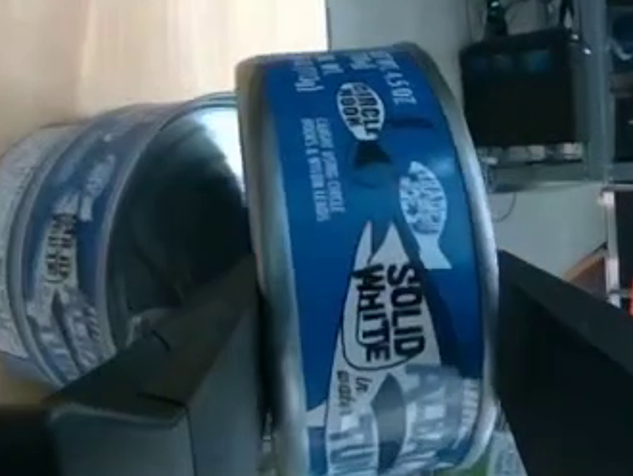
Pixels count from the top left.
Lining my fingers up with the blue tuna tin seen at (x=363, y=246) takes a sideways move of 0.6cm to the left.
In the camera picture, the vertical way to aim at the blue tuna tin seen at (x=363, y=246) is up.
